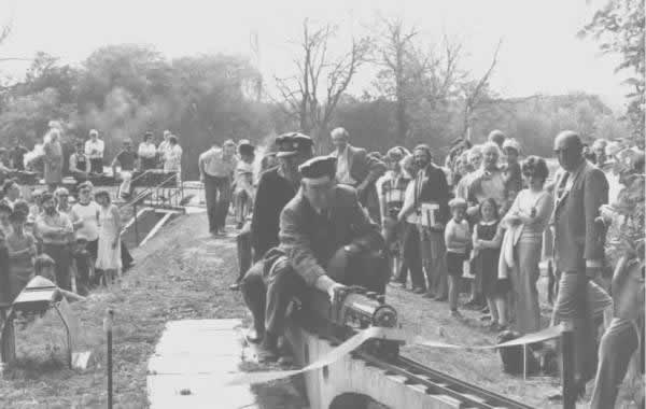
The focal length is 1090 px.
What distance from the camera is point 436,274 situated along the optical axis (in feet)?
47.6

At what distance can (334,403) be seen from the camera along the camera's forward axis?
757 centimetres

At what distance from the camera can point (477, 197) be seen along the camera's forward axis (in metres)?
13.4

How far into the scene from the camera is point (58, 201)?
57.2 feet

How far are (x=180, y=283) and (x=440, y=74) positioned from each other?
5402cm

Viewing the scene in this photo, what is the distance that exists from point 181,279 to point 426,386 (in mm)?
10079

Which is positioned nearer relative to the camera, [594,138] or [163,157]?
[594,138]

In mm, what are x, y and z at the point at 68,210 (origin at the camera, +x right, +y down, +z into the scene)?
(-4161, 97, 17844)

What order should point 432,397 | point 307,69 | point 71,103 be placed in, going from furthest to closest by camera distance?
1. point 307,69
2. point 71,103
3. point 432,397

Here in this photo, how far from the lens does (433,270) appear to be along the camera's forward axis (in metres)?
14.6

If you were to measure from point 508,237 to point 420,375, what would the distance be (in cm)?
530

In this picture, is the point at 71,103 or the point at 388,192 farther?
the point at 71,103

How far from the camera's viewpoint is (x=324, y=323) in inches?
335

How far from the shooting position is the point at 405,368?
23.0 ft

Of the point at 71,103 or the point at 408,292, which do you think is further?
the point at 71,103

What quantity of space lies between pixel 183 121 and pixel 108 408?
56368 mm

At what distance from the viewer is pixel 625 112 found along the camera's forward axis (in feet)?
20.0

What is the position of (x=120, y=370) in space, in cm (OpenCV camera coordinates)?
(-183, 150, 983)

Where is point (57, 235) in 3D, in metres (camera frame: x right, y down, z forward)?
(-3.98, 0.46, 16.36)

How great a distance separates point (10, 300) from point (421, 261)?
5504mm

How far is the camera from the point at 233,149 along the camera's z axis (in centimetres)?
2069

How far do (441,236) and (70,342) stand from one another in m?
5.78

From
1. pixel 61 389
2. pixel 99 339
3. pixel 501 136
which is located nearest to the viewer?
pixel 61 389
